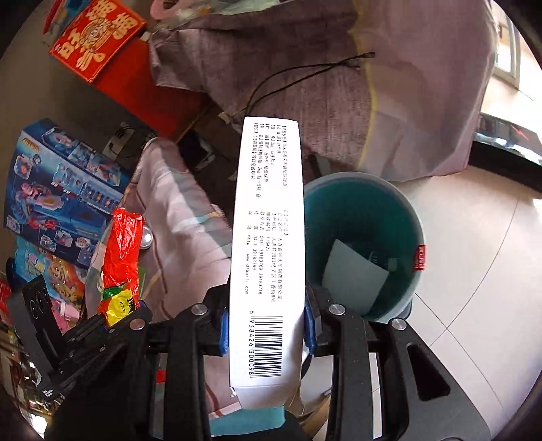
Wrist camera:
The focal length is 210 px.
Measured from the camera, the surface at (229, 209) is 84.4 centimeters away.
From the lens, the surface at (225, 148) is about 68.0 centimeters away.
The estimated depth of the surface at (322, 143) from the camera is 31.7 centimeters.
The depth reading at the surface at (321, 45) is 35.5 centimeters.
